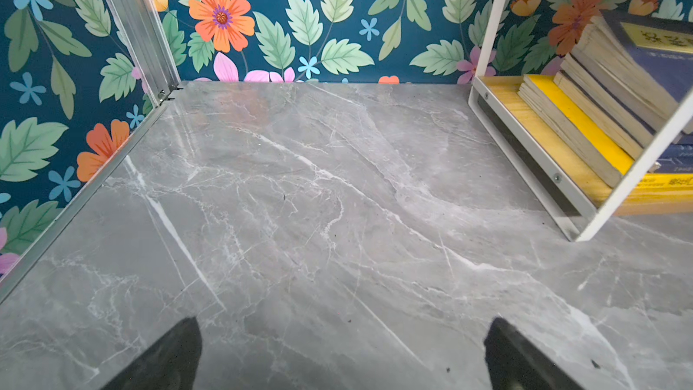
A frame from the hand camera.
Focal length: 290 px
Determine the vertical component, in the gripper camera image, of the yellow label at <649, 38>'s offset from the gripper's pointing line. Report lengths in centimeters. Tell me briefly. 7.0 centimeters up in the tool frame.
For the hand to aim right at the navy book at <672, 49>, up or down according to its camera? Tell me briefly. Nudge it up.
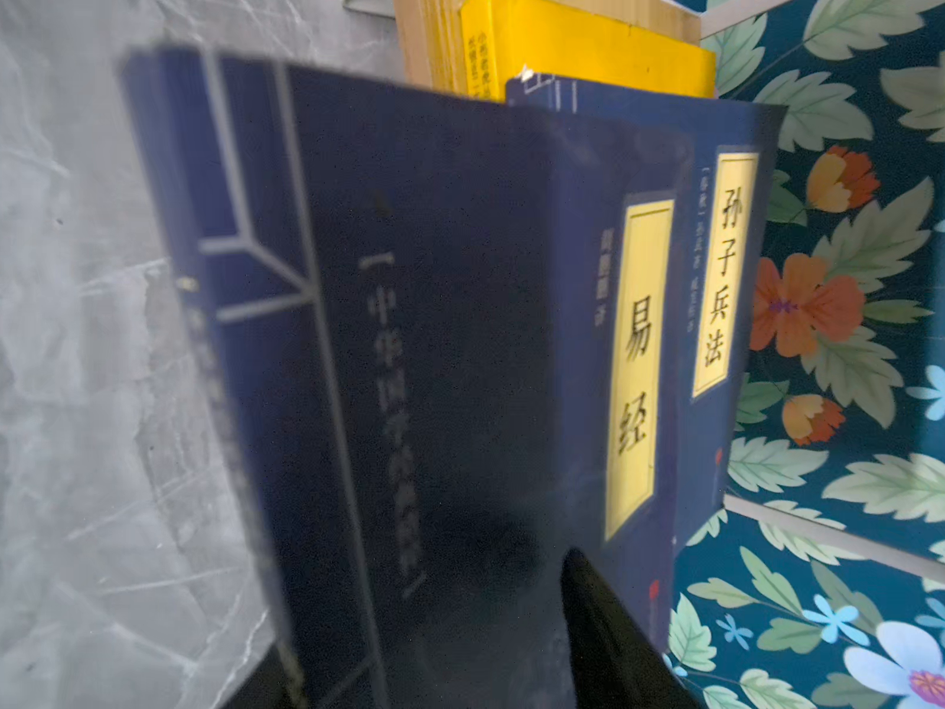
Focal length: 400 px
Determine the vertical component, in the gripper camera image, of the yellow title label at <730, 205>'s offset from the gripper's pointing line. Report lengths in centimeters. Tell me briefly. 6.3 centimeters up in the tool frame.
For the hand to aim right at the yellow book at <541, 35>, up or down according to its camera? Tell me briefly. Nudge it up.
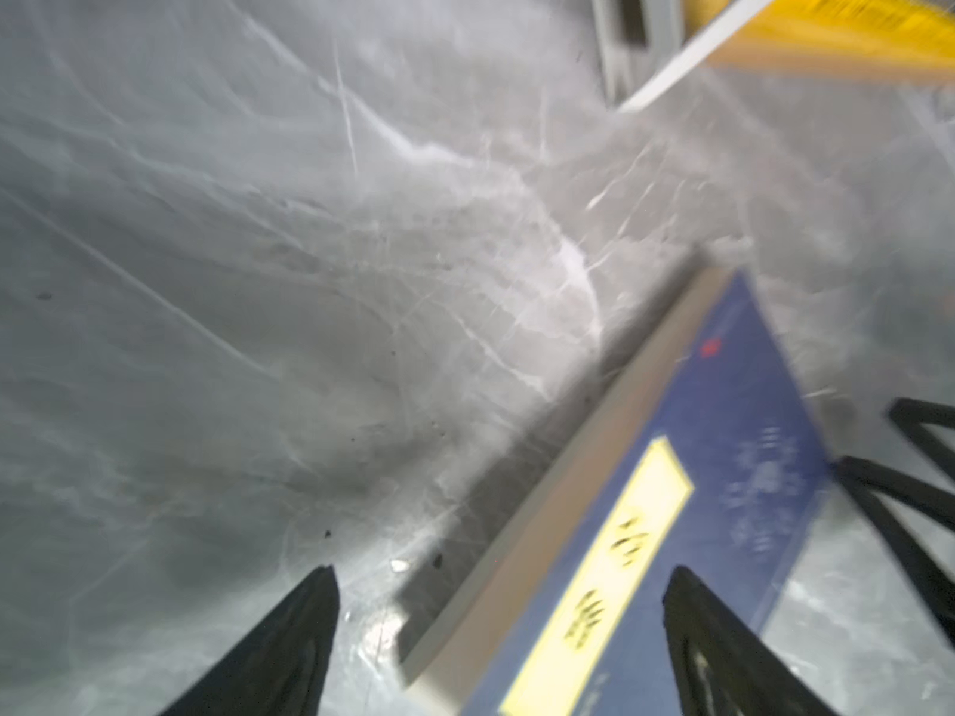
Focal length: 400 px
Determine the vertical component, in the gripper camera image, of the printed yellow label at <573, 639>'s offset from the gripper's pointing line. Report lengths in centimeters. Tell me briefly. 3.7 centimeters down in the tool frame.
